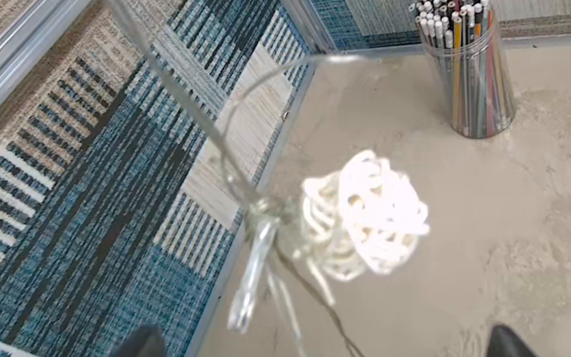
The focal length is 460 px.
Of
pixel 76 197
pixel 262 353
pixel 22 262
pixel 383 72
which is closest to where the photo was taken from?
pixel 22 262

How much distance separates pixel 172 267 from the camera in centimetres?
63.8

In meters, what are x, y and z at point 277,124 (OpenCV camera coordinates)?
(-0.011, -0.089, 0.779)

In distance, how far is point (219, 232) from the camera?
2.289 ft

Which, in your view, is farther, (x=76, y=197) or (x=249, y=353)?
(x=249, y=353)

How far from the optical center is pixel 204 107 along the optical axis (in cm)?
66.0

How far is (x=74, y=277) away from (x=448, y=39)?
46.0 centimetres

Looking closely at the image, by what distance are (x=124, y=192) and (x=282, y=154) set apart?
24.6cm

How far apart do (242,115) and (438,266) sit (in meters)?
0.36

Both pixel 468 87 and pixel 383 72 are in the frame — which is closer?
pixel 468 87

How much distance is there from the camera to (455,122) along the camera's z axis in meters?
0.56

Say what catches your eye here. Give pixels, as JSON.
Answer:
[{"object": "cream ball", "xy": [365, 222]}]

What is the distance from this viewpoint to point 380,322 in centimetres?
52.0

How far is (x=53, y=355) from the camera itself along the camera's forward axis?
1.742 feet

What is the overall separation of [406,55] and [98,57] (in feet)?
1.46

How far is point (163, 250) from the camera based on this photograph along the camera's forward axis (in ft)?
2.06

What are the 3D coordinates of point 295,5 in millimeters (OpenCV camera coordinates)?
(16, -284, 765)

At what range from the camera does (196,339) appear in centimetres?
65.2
